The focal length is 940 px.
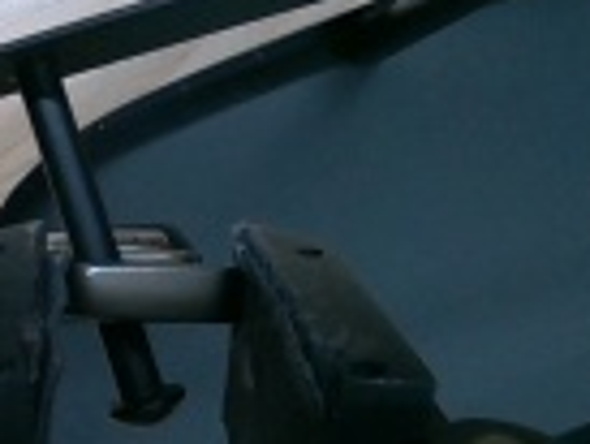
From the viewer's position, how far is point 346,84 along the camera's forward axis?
295 mm

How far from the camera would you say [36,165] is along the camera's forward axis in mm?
266

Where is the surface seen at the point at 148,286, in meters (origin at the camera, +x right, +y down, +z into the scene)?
(-0.017, 0.007, 0.107)

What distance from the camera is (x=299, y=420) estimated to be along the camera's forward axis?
0.276 ft

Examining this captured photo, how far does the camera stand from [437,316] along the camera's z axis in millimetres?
303

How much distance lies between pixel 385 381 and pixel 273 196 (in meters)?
0.213

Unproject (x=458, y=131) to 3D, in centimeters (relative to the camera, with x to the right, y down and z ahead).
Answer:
(4.6, -2.7, 30.5)

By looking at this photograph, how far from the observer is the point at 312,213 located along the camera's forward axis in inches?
11.53

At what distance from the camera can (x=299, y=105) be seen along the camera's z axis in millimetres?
291

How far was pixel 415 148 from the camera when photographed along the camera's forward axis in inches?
11.85

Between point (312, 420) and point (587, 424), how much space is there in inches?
10.03

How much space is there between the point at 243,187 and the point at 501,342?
0.093 meters

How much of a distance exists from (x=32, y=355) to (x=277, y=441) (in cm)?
2.6

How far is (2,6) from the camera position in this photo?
269 millimetres

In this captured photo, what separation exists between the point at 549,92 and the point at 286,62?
8.1 cm

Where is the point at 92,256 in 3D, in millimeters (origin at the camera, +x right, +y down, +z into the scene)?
(-24, 4, 108)

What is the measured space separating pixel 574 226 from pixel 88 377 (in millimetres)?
155

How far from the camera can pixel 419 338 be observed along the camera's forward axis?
0.991ft
